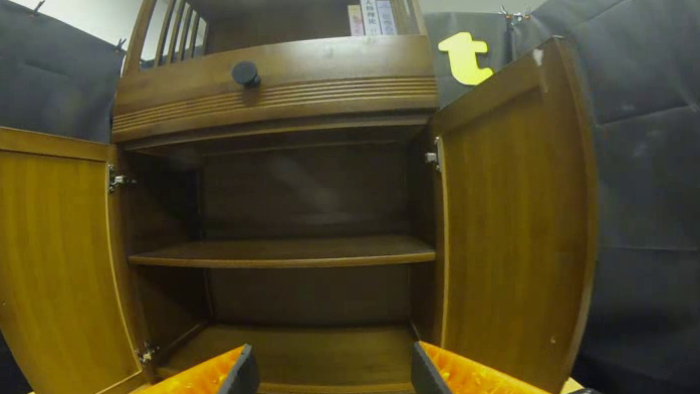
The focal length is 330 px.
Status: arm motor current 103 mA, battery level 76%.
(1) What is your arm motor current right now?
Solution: 103 mA
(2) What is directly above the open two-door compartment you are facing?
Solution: A wooden drawer front
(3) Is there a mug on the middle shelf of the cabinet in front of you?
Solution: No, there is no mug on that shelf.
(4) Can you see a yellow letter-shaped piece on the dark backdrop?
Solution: Yes, I can.
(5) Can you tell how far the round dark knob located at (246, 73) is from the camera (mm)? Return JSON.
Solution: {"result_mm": 432}
